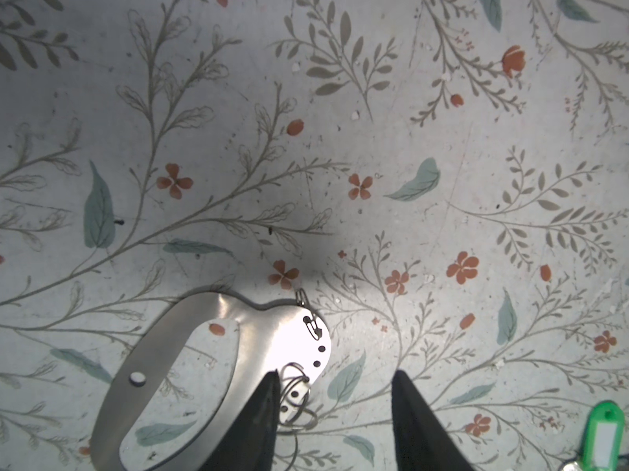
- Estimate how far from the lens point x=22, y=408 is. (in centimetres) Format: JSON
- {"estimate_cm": 14.2}
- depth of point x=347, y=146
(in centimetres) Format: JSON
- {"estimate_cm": 12.1}
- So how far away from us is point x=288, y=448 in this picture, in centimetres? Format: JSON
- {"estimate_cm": 15.2}
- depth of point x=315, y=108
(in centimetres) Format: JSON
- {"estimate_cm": 11.8}
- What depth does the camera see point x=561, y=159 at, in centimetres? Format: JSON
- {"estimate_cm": 12.4}
